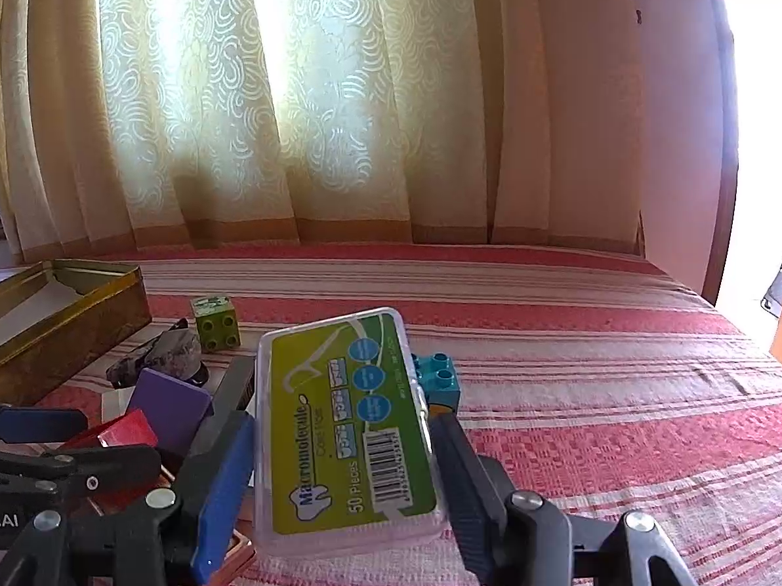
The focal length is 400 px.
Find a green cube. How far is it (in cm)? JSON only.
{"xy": [213, 312], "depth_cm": 28.7}
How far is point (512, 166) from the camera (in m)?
0.45
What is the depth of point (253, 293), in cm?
39.5
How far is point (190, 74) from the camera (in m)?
0.45
